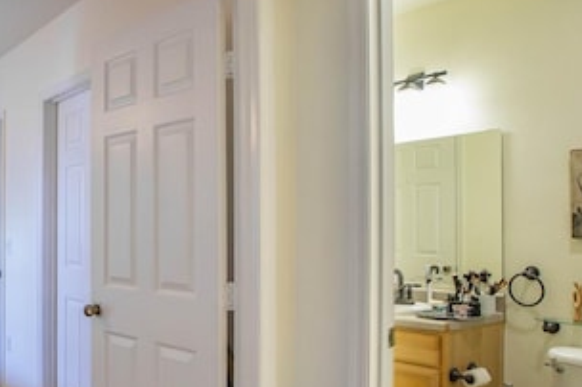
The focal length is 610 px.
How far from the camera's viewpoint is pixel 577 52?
3.08 meters

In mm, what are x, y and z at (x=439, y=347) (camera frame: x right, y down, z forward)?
(652, 707, 2893)

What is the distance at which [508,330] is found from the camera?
10.6ft

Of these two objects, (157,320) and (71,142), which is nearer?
(157,320)

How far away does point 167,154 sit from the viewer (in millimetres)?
2177

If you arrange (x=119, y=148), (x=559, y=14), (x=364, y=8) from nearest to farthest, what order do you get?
(x=364, y=8) < (x=119, y=148) < (x=559, y=14)

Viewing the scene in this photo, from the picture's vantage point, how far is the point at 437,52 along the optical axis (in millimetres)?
3562

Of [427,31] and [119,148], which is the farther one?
[427,31]

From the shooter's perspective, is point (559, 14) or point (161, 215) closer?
point (161, 215)

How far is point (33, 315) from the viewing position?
11.6 ft

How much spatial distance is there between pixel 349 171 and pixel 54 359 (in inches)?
96.3

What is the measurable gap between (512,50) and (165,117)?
6.25 ft

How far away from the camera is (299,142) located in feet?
6.82

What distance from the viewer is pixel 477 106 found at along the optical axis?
11.2 feet

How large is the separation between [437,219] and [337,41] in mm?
1753

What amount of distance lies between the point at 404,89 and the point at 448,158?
0.47 m

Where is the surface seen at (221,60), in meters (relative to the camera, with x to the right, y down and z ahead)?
(-0.24, -0.44, 2.06)

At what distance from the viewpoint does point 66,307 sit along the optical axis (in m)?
3.37

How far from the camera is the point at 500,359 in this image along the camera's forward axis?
10.6 ft

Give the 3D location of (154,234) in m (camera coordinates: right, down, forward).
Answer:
(-0.51, 0.15, 2.20)

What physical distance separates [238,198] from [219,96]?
35cm

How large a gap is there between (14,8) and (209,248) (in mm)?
2110

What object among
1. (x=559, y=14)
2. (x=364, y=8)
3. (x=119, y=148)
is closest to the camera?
(x=364, y=8)
